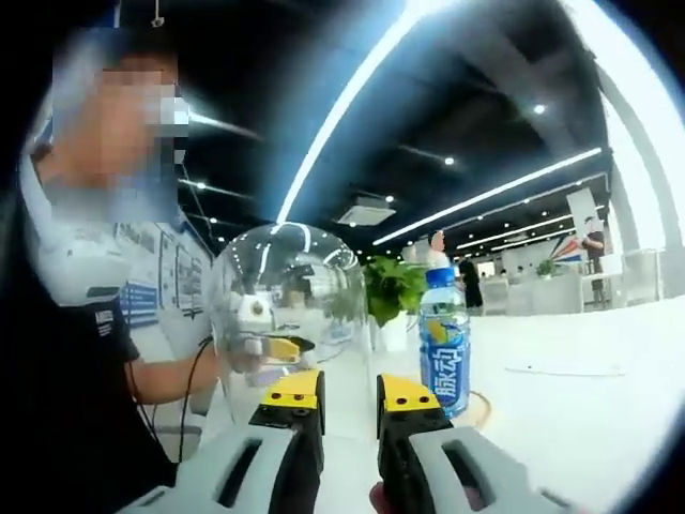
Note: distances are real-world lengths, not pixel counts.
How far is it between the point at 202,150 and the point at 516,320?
140.02 inches

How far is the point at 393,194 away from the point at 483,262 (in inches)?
118.59

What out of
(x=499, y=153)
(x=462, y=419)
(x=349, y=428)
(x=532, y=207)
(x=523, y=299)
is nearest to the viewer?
(x=462, y=419)

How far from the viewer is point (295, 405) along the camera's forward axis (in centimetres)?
7.3

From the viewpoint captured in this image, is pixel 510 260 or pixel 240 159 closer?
pixel 240 159

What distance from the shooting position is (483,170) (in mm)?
2984

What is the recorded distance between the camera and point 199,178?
9.165 feet

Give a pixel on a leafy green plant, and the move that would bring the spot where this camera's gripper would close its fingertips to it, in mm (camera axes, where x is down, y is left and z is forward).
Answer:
[396, 289], offset (21, -120, 534)

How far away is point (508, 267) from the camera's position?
4.367 meters

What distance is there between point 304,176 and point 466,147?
7.534 feet

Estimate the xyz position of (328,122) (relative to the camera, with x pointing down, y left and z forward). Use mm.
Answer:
(-1406, 239, 1944)

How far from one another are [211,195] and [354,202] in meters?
2.616

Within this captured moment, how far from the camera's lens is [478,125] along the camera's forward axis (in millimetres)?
2130

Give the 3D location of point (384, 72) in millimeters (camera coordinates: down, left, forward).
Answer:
(-1839, -313, 1590)

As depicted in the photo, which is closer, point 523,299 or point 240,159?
point 523,299

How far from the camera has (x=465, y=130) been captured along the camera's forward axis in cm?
225.2

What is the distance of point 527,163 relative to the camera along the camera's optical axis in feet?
8.439

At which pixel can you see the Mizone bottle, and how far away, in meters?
(444, 343), 0.246 meters

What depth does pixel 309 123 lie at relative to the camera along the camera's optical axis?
2.199 m
